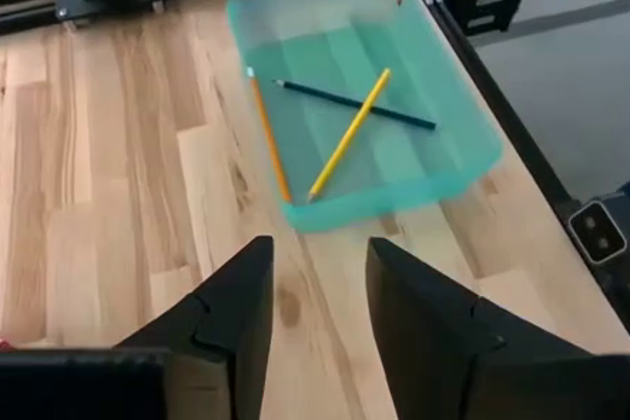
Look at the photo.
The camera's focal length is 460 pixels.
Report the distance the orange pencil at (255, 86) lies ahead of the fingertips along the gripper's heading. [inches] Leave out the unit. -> 15.8
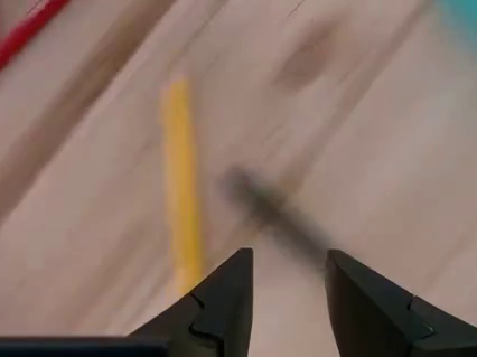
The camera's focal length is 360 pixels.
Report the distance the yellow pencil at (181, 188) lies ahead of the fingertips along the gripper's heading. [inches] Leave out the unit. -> 2.5
